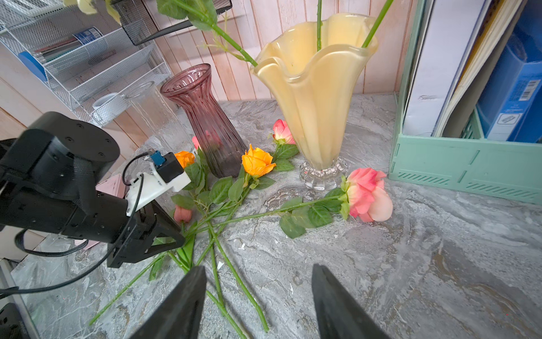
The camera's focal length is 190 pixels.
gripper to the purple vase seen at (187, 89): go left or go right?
Left.
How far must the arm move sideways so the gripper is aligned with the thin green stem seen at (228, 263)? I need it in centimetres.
5.5cm left.
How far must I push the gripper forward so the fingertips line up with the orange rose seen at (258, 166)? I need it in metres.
Approximately 0.286m.
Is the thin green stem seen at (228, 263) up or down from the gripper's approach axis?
Down.
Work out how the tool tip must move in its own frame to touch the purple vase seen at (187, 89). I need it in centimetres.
12.2cm left, then 5.4cm up, then 26.7cm forward.
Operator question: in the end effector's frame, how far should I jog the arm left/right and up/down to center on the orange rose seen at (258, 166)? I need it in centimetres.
0.6cm left, then 8.5cm down.
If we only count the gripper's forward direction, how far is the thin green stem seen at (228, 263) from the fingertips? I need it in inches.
Approximately 6.1in.
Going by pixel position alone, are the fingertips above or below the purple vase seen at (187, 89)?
Below.
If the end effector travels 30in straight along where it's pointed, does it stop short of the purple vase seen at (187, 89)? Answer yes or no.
No.
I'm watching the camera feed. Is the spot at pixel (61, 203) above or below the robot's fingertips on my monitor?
Above.
